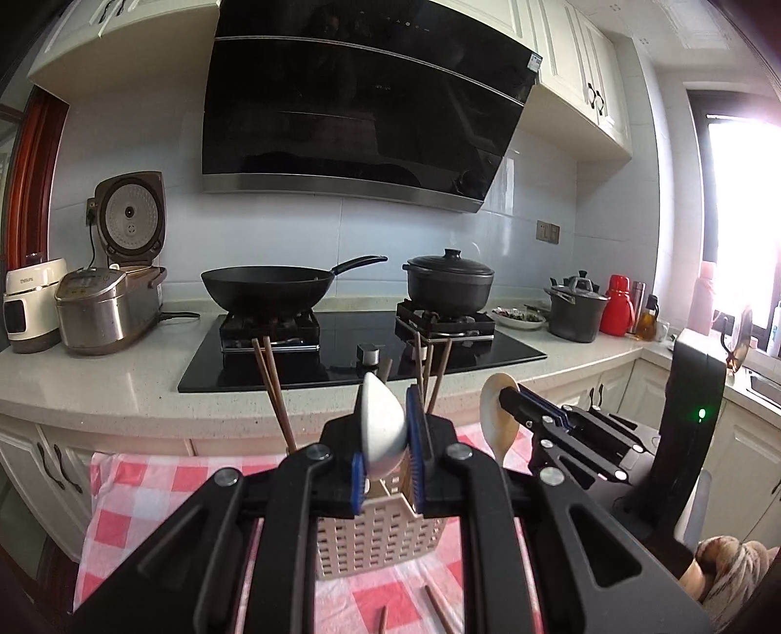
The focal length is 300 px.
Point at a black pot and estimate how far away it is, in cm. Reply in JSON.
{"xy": [448, 285], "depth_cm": 69.7}
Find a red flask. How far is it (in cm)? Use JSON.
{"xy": [616, 322], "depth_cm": 92.8}
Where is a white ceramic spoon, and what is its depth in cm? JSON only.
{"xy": [500, 427], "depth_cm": 21.5}
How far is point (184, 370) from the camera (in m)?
0.46
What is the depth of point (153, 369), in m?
0.44
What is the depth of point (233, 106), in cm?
52.8
